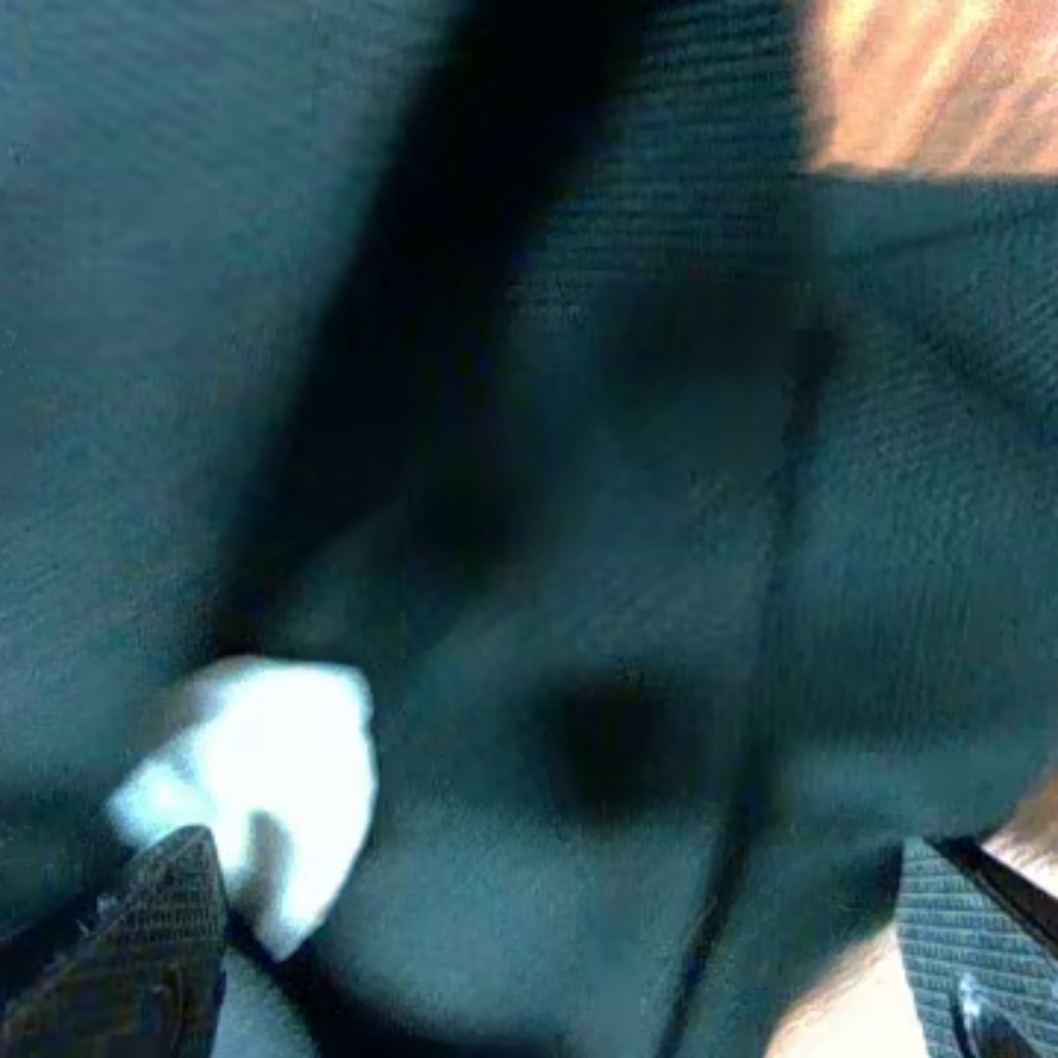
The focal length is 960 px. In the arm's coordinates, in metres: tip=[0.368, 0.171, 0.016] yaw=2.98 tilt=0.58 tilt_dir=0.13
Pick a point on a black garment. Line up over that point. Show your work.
Black garment: pixel (304, 327)
Going straight down, the gripper lands at: (630, 812)
Gap right in the picture ~ -0.034 m
Gap up in the picture ~ 0.048 m
Picture right, in the arm's axes = (cos(yaw), sin(yaw)) = (cos(2.98), sin(2.98)) = (-0.987, 0.161)
Picture up, in the arm's axes = (-sin(yaw), cos(yaw)) = (-0.161, -0.987)
Move = gap right * picture right + gap up * picture up = -0.034 * (-0.987, 0.161) + 0.048 * (-0.161, -0.987) = (0.026, -0.053) m
Goal = tip + move = (0.368, 0.171) + (0.026, -0.053) = (0.394, 0.118) m
Length of the move = sqrt(0.026**2 + (-0.053)**2) = 0.059 m
Already lined up (within 0.02 m)? 0.059 >= 0.02, so no
